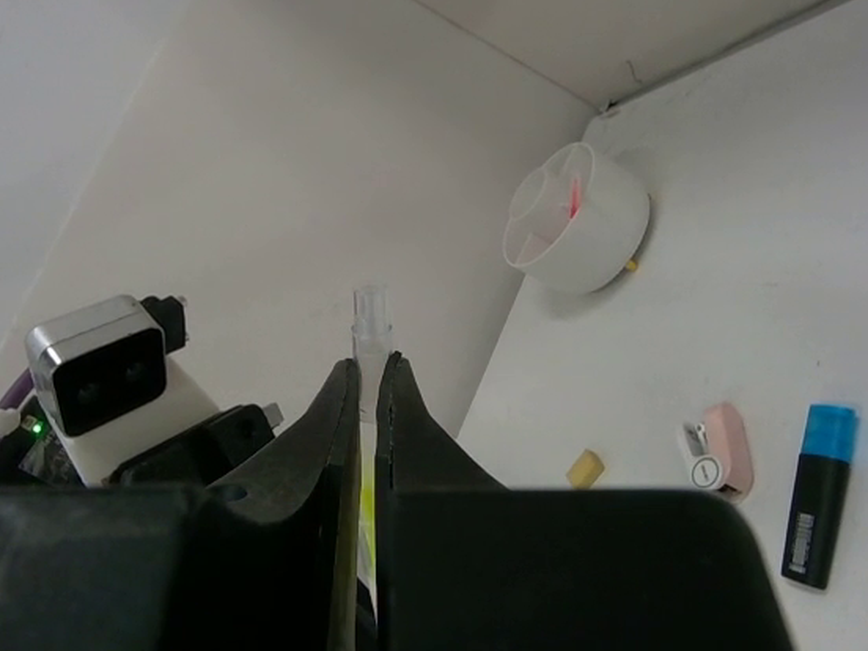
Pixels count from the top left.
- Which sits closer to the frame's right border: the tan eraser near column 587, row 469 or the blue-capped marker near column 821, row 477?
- the blue-capped marker
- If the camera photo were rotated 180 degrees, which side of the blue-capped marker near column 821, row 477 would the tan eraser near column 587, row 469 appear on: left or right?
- right
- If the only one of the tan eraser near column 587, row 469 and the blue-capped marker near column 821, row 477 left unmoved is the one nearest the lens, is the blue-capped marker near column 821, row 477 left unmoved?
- yes
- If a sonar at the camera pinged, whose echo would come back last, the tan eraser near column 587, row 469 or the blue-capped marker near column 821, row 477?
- the tan eraser
